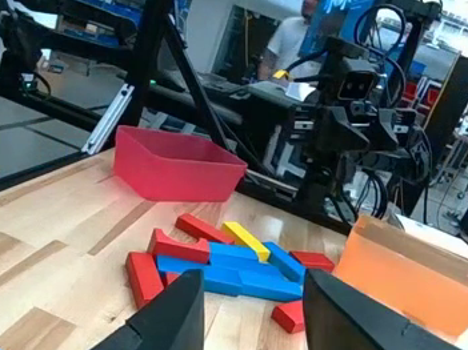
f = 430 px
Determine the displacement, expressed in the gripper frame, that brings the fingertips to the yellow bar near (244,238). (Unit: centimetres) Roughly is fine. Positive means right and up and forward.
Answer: [3, -17, 41]
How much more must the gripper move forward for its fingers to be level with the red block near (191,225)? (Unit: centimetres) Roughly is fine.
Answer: 41
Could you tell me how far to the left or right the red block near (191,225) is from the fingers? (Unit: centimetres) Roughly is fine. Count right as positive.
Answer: -4
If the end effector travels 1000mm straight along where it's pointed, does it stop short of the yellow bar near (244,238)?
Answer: nope
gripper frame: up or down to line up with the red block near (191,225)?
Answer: down
